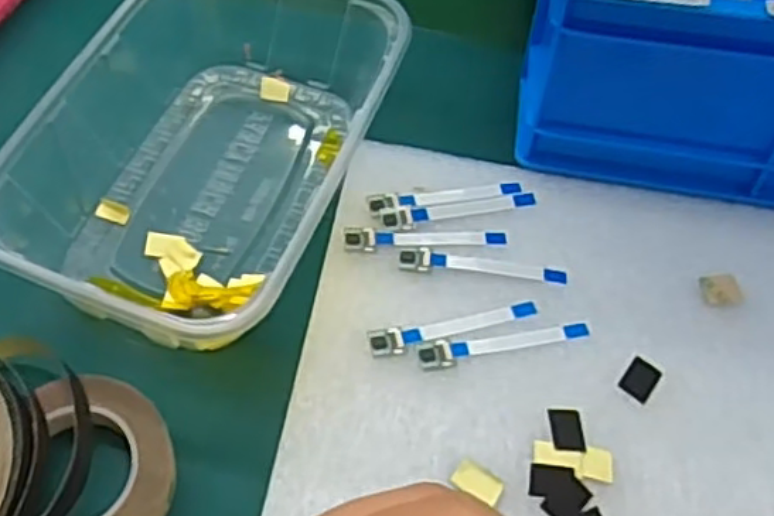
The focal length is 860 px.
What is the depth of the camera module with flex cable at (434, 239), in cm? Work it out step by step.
Edges: (343, 239), (507, 242)
True span ≈ 6.1 cm
Apparent span = √((507 - 343)² + (242 - 239)²) = 164 px
Distance = focal length · true span / apparent span = 860 · 6.1 / 164 = 32.0 cm
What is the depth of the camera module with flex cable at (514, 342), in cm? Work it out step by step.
Edges: (419, 358), (587, 324)
True span ≈ 5.9 cm
Apparent span = √((587 - 419)² + (358 - 324)²) = 171 px
Distance = focal length · true span / apparent span = 860 · 5.9 / 171 = 29.7 cm
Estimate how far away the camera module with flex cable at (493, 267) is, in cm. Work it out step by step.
Edges: (398, 258), (566, 273)
True span ≈ 6.1 cm
Apparent span = √((566 - 398)² + (273 - 258)²) = 169 px
Distance = focal length · true span / apparent span = 860 · 6.1 / 169 = 31.0 cm
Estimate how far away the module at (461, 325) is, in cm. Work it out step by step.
Edges: (369, 346), (536, 313)
True span ≈ 5.9 cm
Apparent span = √((536 - 369)² + (346 - 313)²) = 170 px
Distance = focal length · true span / apparent span = 860 · 5.9 / 170 = 29.8 cm
